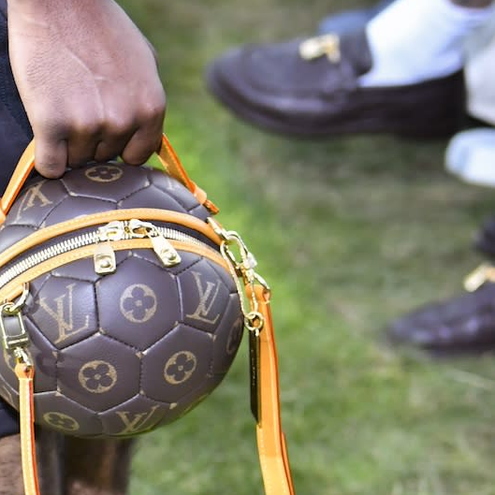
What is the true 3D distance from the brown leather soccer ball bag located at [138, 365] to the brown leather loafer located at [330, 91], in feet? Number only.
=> 4.7
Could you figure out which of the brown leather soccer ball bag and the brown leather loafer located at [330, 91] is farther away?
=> brown leather loafer
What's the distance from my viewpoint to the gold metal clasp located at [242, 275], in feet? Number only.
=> 4.3
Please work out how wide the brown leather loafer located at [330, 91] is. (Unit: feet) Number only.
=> 0.4
